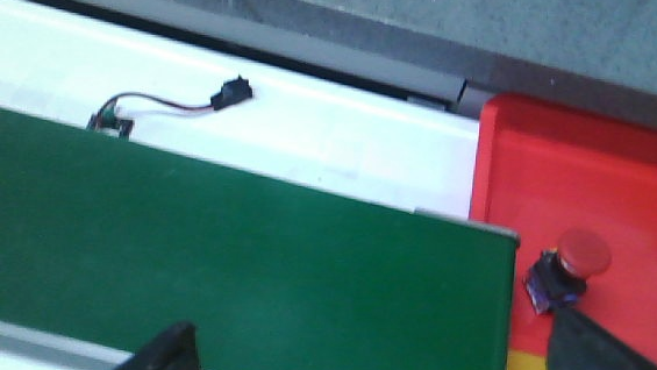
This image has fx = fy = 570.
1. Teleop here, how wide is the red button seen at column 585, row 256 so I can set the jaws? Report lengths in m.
Roughly 0.035 meters.
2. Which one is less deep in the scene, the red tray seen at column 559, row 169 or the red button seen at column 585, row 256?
The red button is nearer.
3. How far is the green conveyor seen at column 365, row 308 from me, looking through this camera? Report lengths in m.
I'd say 0.366 meters.
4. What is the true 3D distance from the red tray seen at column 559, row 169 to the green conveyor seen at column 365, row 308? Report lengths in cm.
Around 26.6 centimeters.
